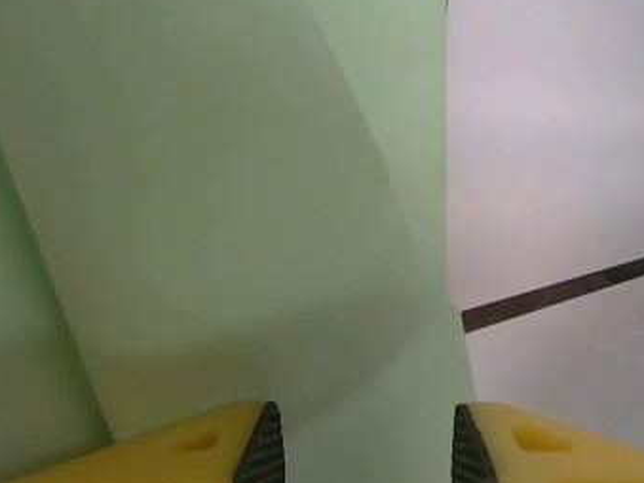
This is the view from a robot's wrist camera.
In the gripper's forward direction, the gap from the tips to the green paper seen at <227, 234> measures 0.012m.
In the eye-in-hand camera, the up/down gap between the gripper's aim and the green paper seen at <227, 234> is 0.022m up.
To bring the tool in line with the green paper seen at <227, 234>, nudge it left.
